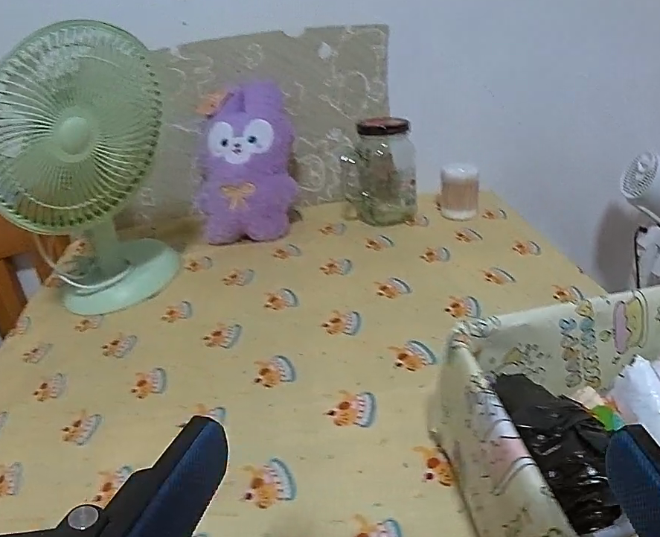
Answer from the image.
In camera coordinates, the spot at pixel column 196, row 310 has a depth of 484 millimeters.
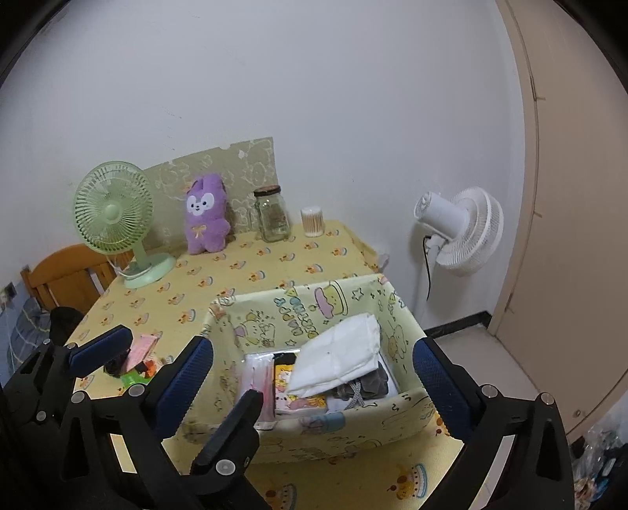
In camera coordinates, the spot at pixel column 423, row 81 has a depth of 549 millimeters.
